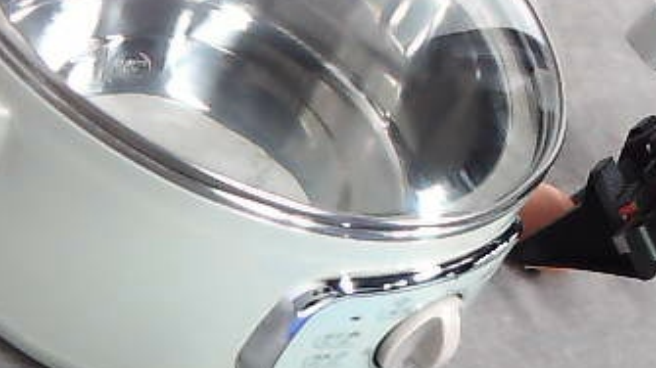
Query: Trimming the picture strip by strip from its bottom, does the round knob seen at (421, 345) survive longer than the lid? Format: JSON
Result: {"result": "no"}
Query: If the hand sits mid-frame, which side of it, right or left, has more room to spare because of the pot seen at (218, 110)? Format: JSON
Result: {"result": "right"}
